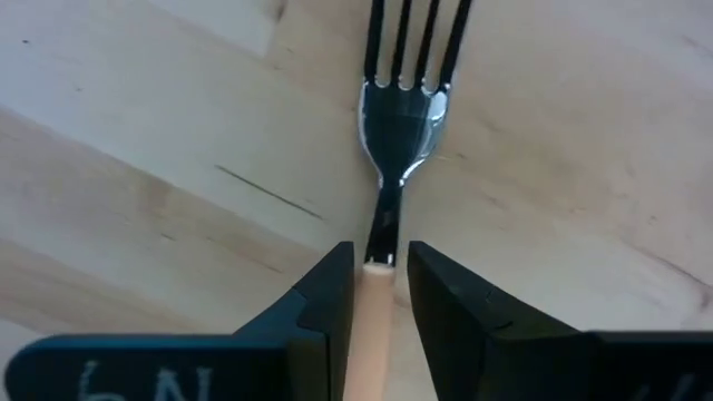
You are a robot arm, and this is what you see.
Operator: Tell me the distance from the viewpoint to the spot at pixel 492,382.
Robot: Somewhere near 6.1 centimeters.
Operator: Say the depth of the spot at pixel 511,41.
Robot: It's 9.3 centimeters away.
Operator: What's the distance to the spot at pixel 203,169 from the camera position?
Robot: 11.0 centimeters.
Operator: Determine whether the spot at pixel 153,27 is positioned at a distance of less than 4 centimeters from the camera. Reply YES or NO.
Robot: NO
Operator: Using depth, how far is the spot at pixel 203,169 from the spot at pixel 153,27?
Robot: About 4.1 centimeters apart.
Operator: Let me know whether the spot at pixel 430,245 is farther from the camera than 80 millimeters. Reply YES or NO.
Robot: YES
